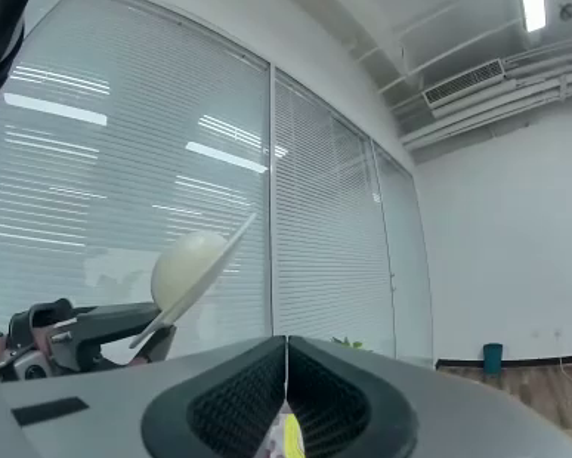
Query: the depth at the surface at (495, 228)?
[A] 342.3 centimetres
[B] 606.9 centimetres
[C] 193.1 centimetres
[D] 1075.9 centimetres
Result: C
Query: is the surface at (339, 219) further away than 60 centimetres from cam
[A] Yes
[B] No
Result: A
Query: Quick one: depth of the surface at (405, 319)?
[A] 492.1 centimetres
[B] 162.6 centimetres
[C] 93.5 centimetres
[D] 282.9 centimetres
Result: B
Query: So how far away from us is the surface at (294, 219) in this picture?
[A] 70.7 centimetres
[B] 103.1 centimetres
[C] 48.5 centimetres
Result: B
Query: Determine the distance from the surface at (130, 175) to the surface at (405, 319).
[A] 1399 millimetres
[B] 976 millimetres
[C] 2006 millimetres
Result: C
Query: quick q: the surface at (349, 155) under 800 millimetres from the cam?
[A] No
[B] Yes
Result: A
